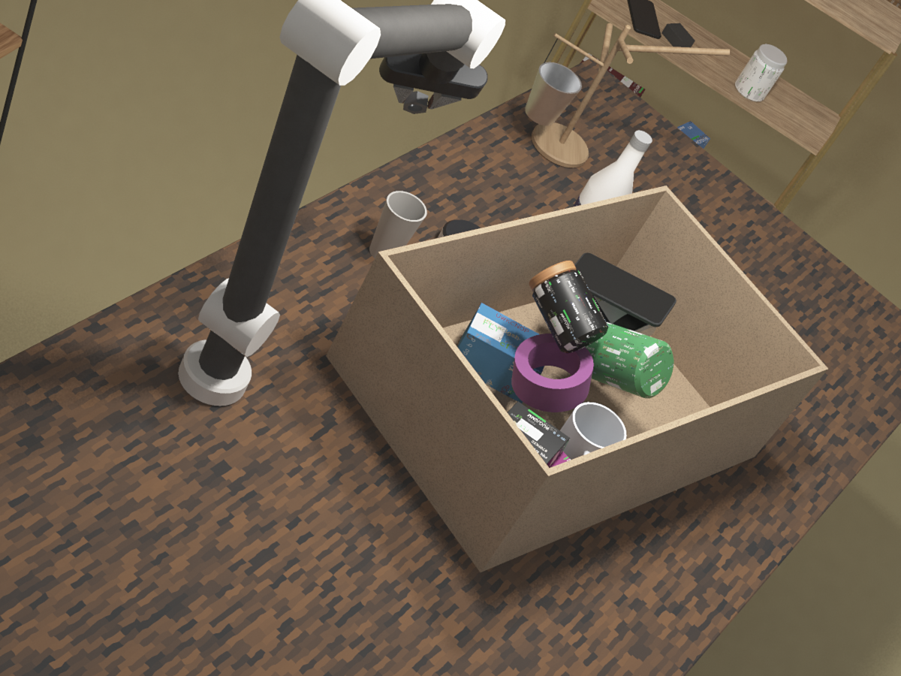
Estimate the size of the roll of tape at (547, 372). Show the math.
True span ~ 11.1 cm
Edge pixels: (513, 366), (590, 380)
Apparent span = sqrt((590 - 513)**2 + (380 - 366)**2) = 78 px
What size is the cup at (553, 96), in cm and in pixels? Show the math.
True span ~ 11.2 cm
Edge pixels: (543, 125), (564, 66)
Apparent span = sqrt((564 - 543)**2 + (125 - 66)**2) = 63 px
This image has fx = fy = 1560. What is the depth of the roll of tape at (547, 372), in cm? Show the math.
Depth = focal length * true span / apparent span = 1560 * 11.1 / 78 = 222.0 cm
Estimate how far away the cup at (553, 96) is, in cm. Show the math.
Depth = focal length * true span / apparent span = 1560 * 11.2 / 63 = 277.3 cm
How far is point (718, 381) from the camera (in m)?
2.505
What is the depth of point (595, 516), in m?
2.227
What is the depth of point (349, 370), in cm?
223.9
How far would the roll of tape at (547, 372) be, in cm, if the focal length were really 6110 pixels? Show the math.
Depth = focal length * true span / apparent span = 6110 * 11.1 / 78 = 869.5 cm
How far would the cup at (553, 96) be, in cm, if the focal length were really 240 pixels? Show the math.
Depth = focal length * true span / apparent span = 240 * 11.2 / 63 = 42.7 cm
